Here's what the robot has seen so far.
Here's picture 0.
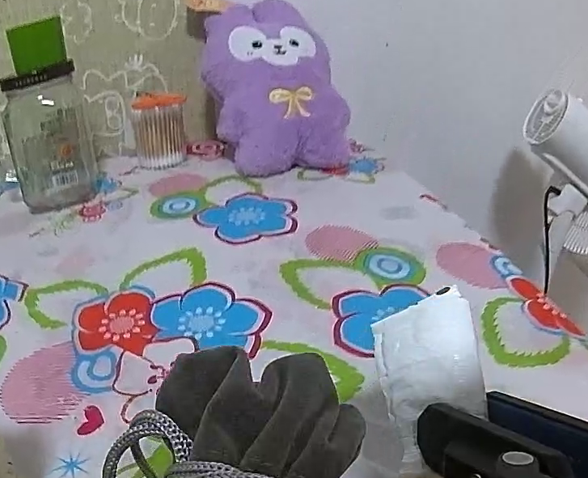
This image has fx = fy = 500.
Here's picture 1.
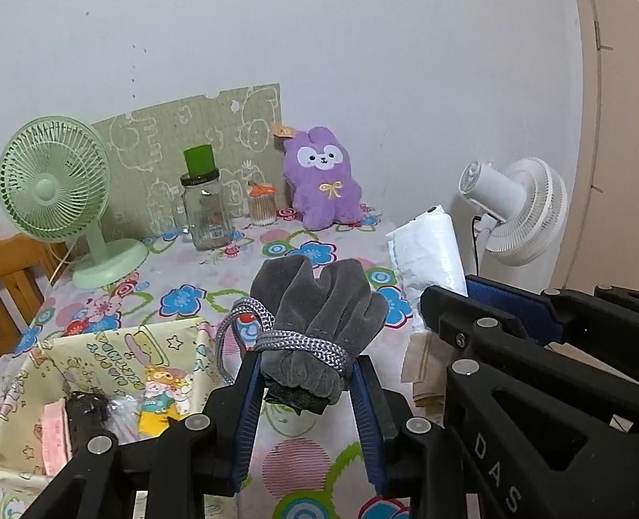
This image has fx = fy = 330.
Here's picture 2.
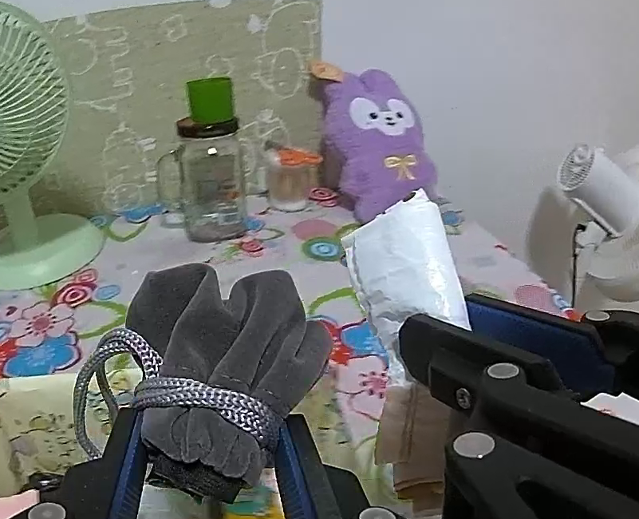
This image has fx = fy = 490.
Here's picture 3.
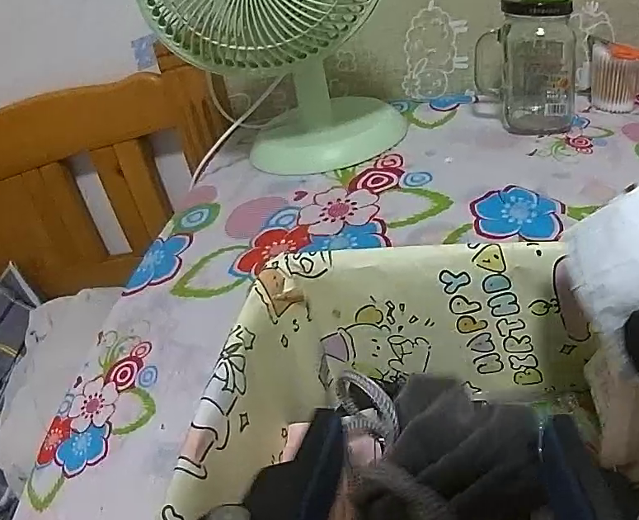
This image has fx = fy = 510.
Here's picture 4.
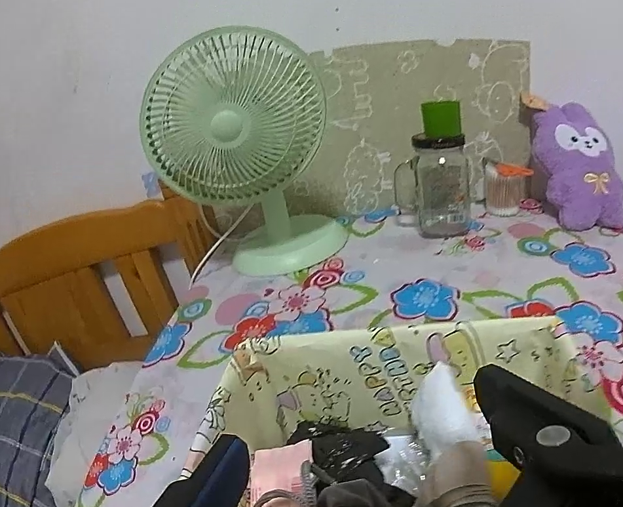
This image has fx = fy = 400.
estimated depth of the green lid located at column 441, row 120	48.2 cm.
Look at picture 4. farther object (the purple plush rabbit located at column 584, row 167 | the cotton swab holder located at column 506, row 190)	The cotton swab holder.
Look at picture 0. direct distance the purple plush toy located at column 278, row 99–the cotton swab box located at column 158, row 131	12.9 cm.
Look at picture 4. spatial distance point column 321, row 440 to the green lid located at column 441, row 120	42.0 cm.
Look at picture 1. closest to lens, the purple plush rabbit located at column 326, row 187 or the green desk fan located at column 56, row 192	The green desk fan.
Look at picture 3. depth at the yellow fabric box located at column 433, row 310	19.7 cm.
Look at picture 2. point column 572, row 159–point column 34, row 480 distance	84.8 cm.
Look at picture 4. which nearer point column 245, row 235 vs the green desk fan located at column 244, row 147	The green desk fan located at column 244, row 147.
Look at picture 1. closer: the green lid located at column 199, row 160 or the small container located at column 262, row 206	The green lid.
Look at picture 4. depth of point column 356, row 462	18.0 cm.
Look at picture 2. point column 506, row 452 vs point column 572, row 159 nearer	Point column 506, row 452.
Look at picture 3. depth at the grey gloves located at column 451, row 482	11.8 cm.
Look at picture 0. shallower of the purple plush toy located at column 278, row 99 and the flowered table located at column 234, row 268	The flowered table.
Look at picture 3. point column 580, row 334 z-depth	18.8 cm.
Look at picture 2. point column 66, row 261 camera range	50.1 cm.
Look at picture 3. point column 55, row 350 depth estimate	50.4 cm.
